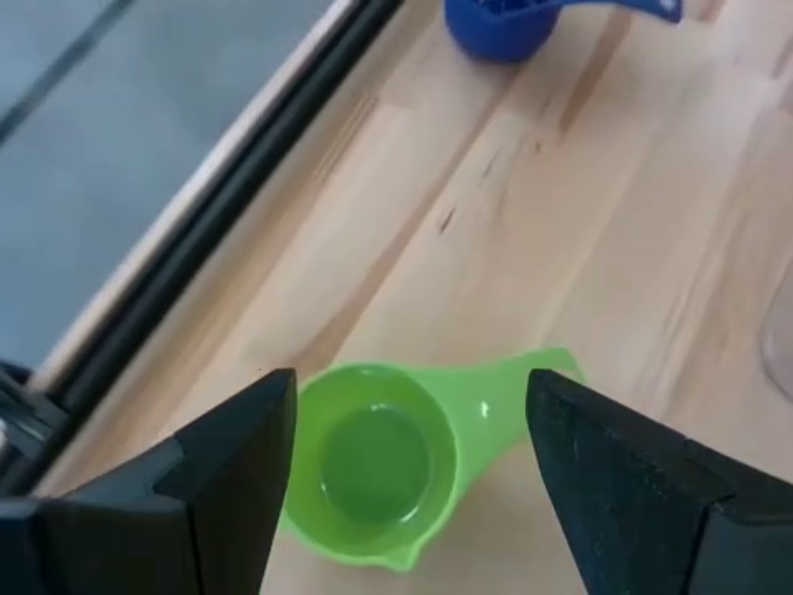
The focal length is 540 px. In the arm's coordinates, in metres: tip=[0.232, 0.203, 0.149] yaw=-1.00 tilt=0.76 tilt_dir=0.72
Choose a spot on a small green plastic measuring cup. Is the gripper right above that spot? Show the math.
Small green plastic measuring cup: pixel (405, 428)
Where the gripper would land: (439, 468)
Gap right in the image: about -0.016 m
Gap up in the image: about 0.020 m
Image right, in the arm's axes = (cos(yaw), sin(yaw)) = (cos(-1.00), sin(-1.00)) = (0.540, -0.841)
Image up, in the arm's axes = (-sin(yaw), cos(yaw)) = (0.841, 0.540)
Move = gap right * image right + gap up * image up = -0.016 * (0.540, -0.841) + 0.020 * (0.841, 0.540) = (0.008, 0.024) m
New position = tip + move = (0.232, 0.203) + (0.008, 0.024) = (0.240, 0.227) m
Distance to move = sqrt(0.008^2 + 0.024^2) = 0.025 m
Lined up (within 0.02 m)? 0.025 >= 0.02, so no
